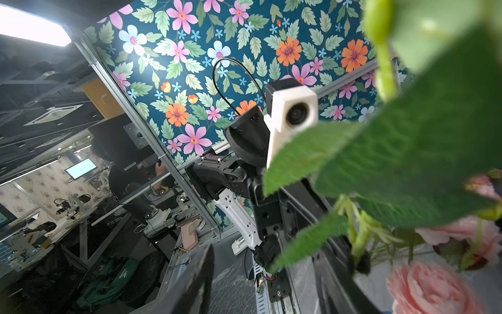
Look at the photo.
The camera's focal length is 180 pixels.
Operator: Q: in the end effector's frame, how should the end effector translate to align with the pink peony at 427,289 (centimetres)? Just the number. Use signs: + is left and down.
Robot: [-15.7, +9.7]
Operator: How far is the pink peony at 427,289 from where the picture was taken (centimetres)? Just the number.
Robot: 16.6
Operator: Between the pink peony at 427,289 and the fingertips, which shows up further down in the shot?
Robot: the pink peony at 427,289
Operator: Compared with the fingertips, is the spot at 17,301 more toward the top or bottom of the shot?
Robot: bottom
